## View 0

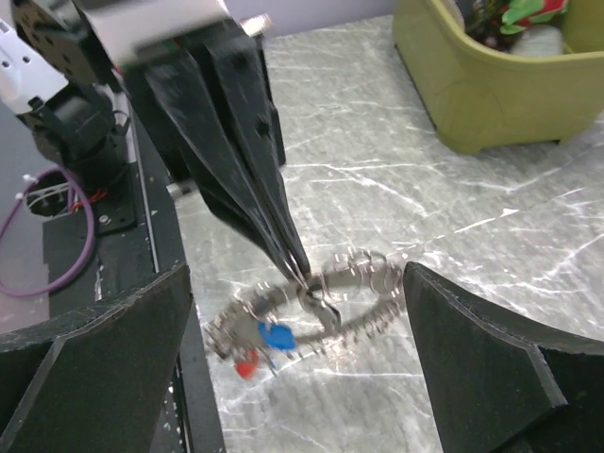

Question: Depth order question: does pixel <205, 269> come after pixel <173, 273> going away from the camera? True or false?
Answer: True.

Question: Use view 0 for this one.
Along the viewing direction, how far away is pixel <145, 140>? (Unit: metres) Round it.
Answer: About 0.57 metres.

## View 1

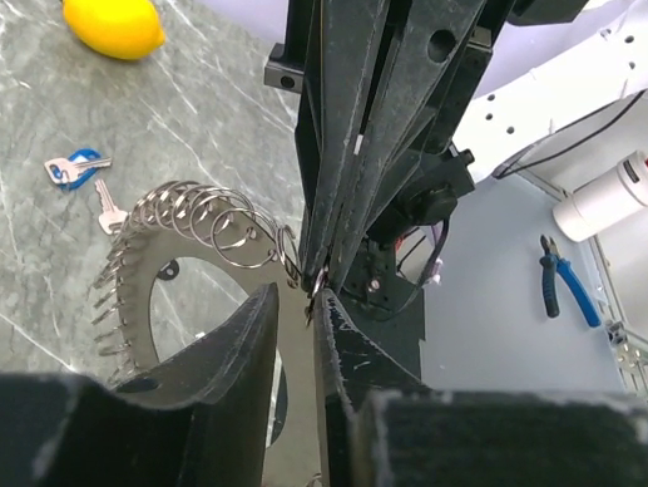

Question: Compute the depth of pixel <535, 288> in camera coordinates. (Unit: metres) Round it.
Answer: About 0.70 metres.

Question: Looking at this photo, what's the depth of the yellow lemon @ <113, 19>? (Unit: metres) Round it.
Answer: About 0.44 metres.

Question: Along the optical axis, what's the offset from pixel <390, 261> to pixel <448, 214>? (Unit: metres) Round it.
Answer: About -0.07 metres.

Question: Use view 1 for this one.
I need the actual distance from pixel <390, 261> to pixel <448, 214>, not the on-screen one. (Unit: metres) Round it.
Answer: About 0.10 metres.

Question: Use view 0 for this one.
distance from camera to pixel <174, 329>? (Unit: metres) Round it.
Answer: About 0.13 metres.

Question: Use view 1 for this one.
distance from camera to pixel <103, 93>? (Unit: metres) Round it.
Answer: About 0.45 metres.

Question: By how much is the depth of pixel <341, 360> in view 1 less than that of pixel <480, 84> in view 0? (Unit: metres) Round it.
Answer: 0.35 metres.

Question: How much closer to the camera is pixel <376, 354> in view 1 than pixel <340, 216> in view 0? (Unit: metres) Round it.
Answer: 0.40 metres.

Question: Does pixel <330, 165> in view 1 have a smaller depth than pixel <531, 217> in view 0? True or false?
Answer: True.

